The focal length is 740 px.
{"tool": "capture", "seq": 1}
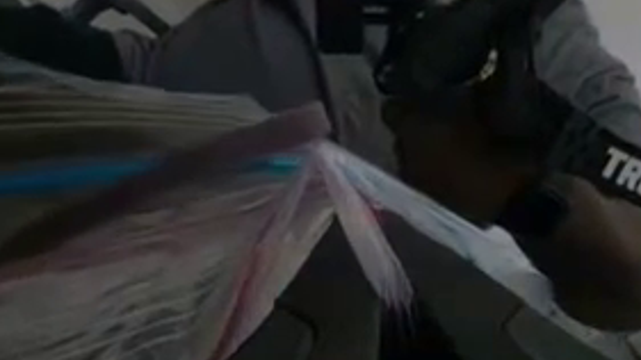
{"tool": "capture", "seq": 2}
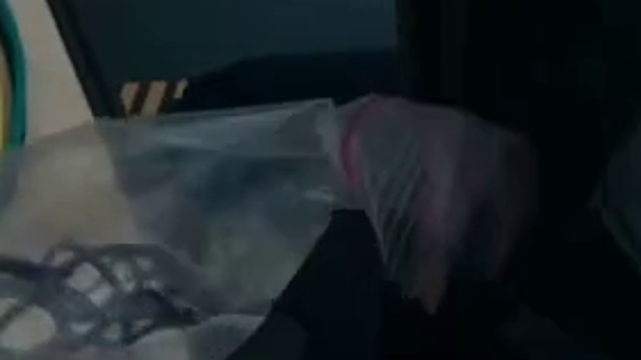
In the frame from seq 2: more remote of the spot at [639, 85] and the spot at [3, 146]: The spot at [3, 146].
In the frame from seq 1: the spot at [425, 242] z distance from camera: 9.4 centimeters.
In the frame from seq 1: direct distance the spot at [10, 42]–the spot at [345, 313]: 74.5 centimeters.
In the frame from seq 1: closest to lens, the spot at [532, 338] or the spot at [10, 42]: The spot at [532, 338].
